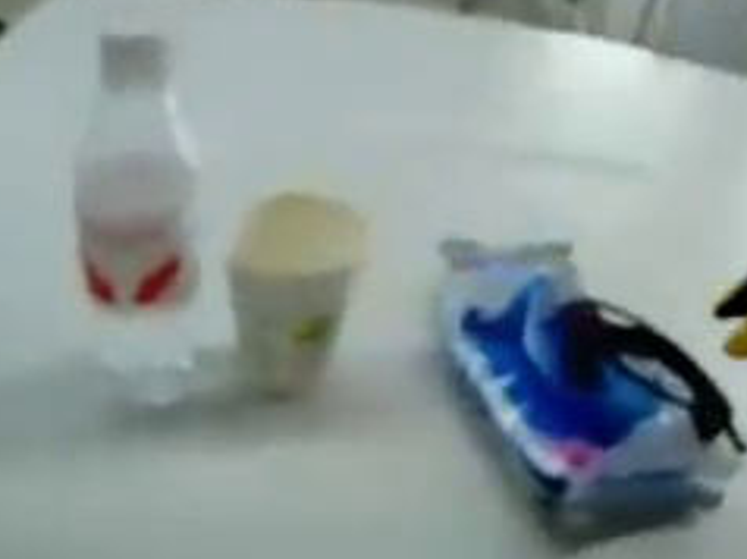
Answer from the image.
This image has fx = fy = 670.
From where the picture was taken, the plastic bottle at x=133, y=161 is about 8.6 inches away.
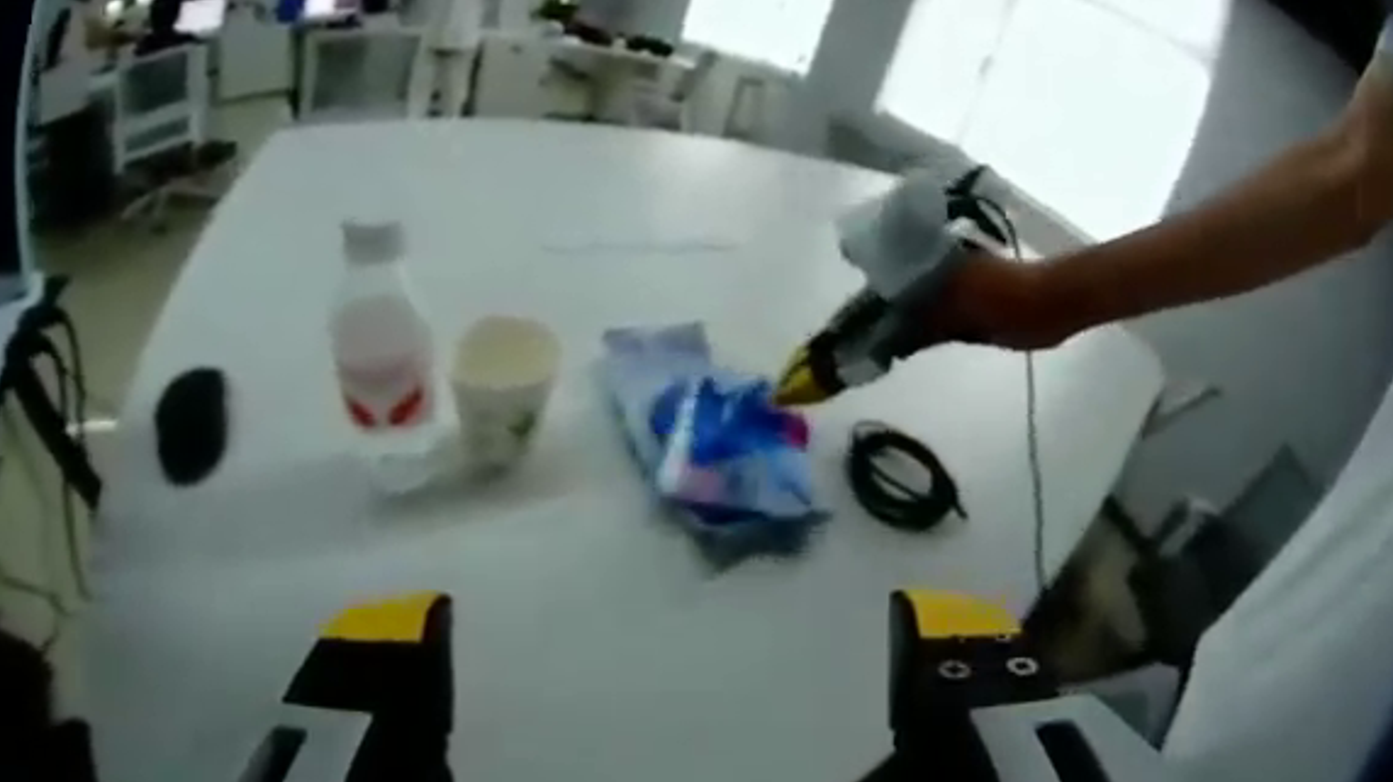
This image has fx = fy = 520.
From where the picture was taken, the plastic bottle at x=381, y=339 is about 8.6 inches away.
